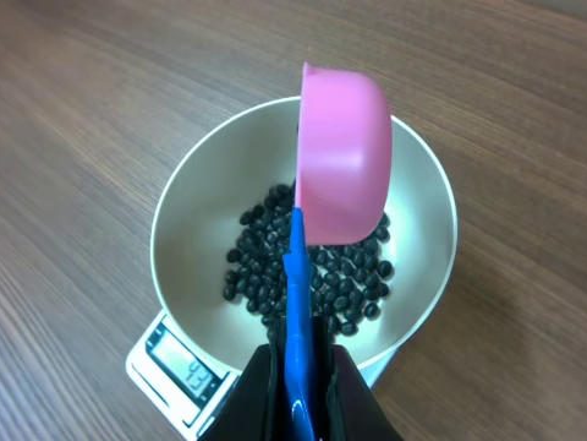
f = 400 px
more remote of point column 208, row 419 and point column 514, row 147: point column 514, row 147
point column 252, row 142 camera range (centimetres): 26.7
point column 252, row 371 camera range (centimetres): 7.8
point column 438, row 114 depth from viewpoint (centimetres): 34.1
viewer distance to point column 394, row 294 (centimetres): 24.5
